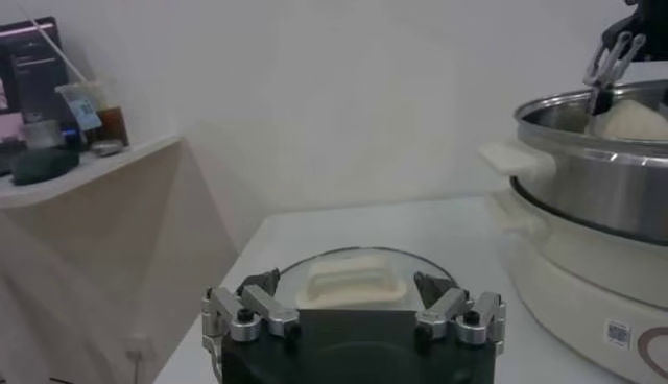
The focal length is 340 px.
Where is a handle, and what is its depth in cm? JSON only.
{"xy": [514, 159], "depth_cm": 31.2}
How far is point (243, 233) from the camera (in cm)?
80.3
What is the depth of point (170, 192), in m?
0.789
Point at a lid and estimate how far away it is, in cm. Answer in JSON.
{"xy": [358, 278], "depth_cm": 41.8}
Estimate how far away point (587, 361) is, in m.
0.329
